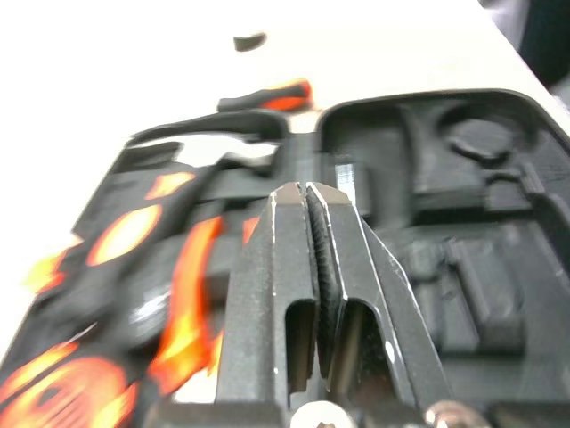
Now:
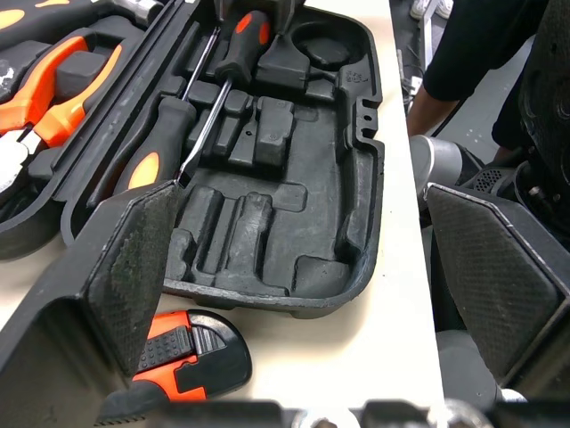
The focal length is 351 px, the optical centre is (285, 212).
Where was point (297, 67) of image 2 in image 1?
[466, 180]
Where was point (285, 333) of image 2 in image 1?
out of view
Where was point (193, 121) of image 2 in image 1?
hidden
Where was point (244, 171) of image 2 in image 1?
[464, 356]
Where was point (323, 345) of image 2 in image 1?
out of view
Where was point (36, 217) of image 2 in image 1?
out of view
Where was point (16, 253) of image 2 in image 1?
out of view
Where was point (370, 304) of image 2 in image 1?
out of view
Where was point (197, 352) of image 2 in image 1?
out of view
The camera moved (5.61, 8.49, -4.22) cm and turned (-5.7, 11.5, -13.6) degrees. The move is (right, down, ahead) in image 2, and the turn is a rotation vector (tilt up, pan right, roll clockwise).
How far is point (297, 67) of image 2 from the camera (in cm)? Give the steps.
Same point in image 1: (466, 180)
Lens distortion: small
With the camera's turn undone = (466, 180) rotated by (5.7, -11.5, 13.6) degrees = (392, 181)
Shift in y = 181 − 67 = 114 px
Pixels from centre = 181 − 212 = -31 px
Depth = (focal length × move down − pixels from centre × move ahead) / shift = (351 × 8.49 − (-31) × (-4.22)) / 114 = (2979.99 − 130.82) / 114 = 2849.17 / 114 = 25.0 cm
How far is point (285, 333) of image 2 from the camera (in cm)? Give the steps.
Same point in image 1: out of view, so can't triangulate
Depth by eye ≈ 16.8 cm
